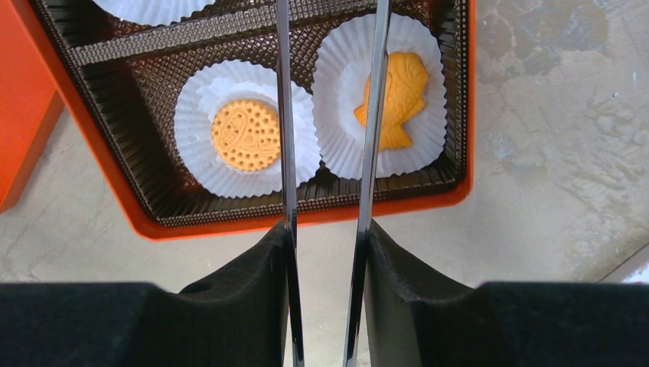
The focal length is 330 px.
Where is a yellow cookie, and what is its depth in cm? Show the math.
Location: (246, 120)
Endpoints: (246, 99), (246, 170)
Span in pixels = 170 - 99 = 71 px
True span ≈ 4.6 cm
Depth = focal length × true span / span in pixels = 330 × 4.6 / 71 = 21.4 cm
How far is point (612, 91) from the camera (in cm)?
20.0
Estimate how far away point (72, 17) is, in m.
0.16
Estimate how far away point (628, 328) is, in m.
0.03
